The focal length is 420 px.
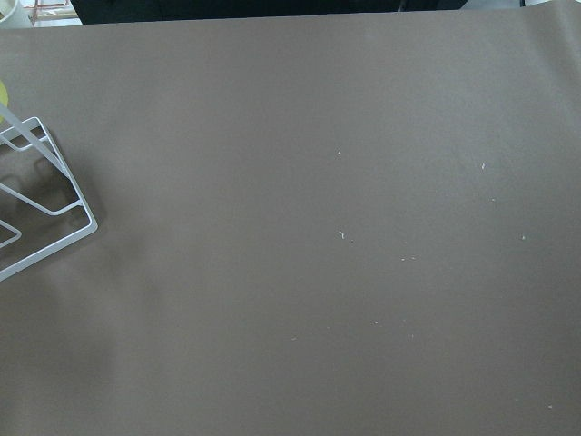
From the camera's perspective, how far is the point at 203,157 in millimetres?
416

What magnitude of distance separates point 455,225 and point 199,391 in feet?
0.907

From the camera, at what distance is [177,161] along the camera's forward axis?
0.413 meters

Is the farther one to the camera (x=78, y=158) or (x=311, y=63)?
(x=311, y=63)

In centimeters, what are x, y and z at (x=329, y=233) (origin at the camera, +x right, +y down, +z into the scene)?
(3.7, 1.3, 39.7)

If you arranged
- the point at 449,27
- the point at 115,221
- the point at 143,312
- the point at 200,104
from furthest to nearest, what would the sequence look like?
the point at 449,27, the point at 200,104, the point at 115,221, the point at 143,312

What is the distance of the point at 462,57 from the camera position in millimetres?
474

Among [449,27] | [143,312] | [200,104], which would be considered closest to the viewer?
[143,312]

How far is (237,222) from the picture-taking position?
0.396 metres

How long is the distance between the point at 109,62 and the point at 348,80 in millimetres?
255

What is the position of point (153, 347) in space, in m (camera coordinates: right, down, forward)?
(-0.115, 0.107, 0.356)

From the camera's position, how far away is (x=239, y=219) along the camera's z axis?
397mm

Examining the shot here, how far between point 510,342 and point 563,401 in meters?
0.063

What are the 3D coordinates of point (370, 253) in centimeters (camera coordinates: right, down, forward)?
(7.4, 3.1, 39.3)

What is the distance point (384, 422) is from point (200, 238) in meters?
0.223

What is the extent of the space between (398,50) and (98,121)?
33.1 centimetres

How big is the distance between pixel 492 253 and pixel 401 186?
106 millimetres

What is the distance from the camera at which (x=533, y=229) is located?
41.0 centimetres

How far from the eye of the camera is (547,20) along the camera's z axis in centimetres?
50.0

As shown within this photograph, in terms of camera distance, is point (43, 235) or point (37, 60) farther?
point (37, 60)

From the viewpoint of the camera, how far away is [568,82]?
471 mm

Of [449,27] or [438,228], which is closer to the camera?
[438,228]

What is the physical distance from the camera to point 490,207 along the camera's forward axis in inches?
16.36
